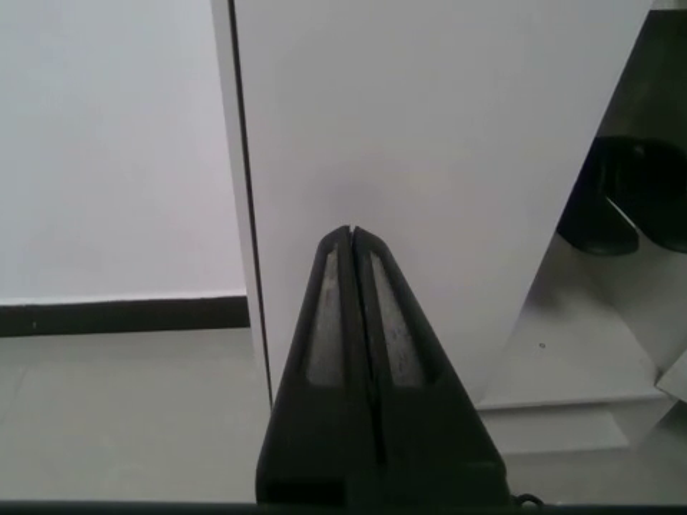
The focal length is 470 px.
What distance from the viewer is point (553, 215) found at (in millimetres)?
365

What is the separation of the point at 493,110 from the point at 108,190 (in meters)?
0.506

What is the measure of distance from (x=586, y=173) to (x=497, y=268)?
20.2cm

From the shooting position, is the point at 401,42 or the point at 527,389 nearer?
the point at 401,42

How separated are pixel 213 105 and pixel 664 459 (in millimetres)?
768

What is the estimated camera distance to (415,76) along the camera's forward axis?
275 millimetres

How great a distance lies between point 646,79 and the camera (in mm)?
593

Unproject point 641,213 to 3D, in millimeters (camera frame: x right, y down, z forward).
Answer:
(295, -43, 480)

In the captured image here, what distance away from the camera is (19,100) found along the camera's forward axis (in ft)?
1.685

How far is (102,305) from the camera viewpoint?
72.1cm

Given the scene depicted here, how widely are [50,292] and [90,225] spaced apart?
0.527 ft

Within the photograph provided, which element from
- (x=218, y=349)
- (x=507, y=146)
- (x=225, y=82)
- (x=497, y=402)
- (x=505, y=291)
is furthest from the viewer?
(x=218, y=349)

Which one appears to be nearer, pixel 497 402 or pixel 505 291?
pixel 505 291

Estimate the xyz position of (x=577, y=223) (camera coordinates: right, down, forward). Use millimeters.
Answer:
(220, -32, 455)

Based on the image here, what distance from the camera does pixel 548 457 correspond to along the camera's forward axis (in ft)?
2.178

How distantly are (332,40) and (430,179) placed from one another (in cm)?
11.6

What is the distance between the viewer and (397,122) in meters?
0.292

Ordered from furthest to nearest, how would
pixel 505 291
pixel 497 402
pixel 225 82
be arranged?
1. pixel 497 402
2. pixel 505 291
3. pixel 225 82

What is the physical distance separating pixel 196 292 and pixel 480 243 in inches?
19.72

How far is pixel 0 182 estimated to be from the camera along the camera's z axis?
0.575m

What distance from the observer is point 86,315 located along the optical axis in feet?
2.390

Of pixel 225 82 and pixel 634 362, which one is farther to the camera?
pixel 634 362

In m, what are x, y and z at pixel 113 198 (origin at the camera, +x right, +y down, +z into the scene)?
(-0.309, -0.080, 0.610)
